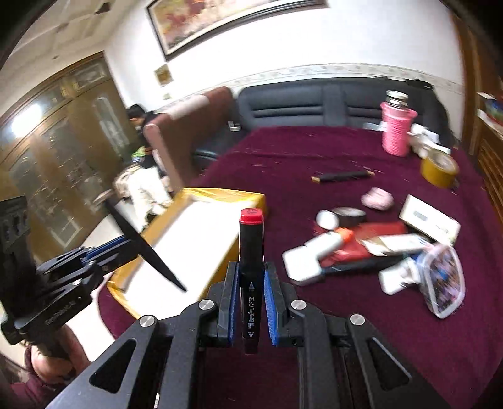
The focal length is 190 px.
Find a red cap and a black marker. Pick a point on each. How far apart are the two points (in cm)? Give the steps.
Red cap: pixel (257, 217), depth ≈ 10.3 cm
Black marker: pixel (252, 267), depth ≈ 11.0 cm
Offset in the image plane ≈ 2.9 cm
Depth offset = 11.0 - 10.3 = 0.7 cm
Distance = √(offset in the image plane² + depth offset²) = √(2.9² + 0.7²) = 3.0 cm
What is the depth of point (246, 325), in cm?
11.5
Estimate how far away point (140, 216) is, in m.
1.73
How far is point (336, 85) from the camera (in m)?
1.08
